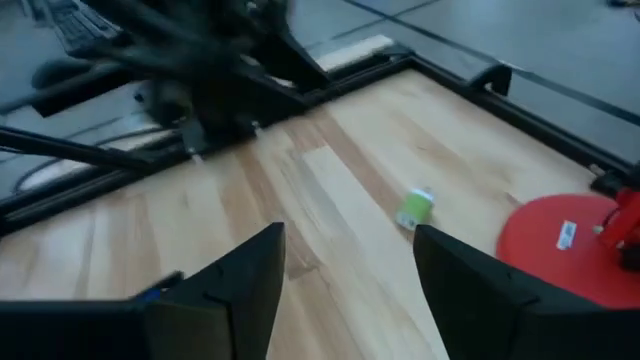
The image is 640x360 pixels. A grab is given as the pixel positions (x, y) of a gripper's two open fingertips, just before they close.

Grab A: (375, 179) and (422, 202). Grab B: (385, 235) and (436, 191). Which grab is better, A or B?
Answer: B

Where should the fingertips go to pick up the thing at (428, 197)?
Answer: [[400, 204], [432, 226]]

